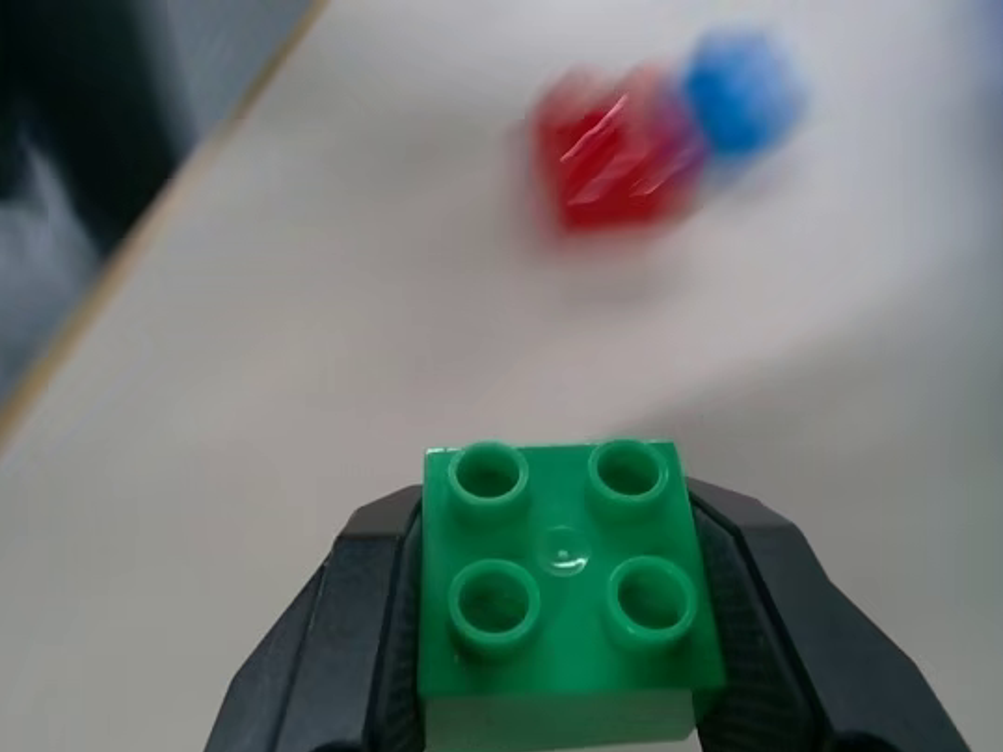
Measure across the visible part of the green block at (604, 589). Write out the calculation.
True size ≈ 3.0 cm
Opposite edges: (420, 604), (706, 581)
Size in pixels = √((706 - 420)² + (604 - 581)²) = 287 px
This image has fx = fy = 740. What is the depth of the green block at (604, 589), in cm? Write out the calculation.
Depth = focal length × true size / size in pixels = 740 × 3.0 / 287 = 7.7 cm
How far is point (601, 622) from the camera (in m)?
0.07
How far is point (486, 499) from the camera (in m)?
0.08
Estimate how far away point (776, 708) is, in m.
0.06
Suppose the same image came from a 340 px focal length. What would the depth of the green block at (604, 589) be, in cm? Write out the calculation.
Depth = focal length × true size / size in pixels = 340 × 3.0 / 287 = 3.6 cm
